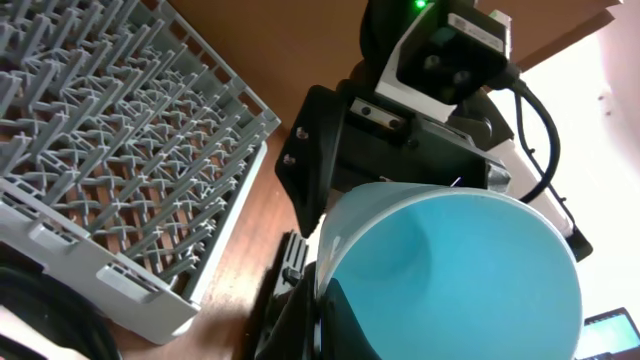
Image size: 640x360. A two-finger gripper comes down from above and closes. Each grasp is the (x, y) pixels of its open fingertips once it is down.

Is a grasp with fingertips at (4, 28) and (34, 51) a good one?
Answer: No

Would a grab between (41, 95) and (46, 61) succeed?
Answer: Yes

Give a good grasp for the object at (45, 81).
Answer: [[23, 73], [60, 84]]

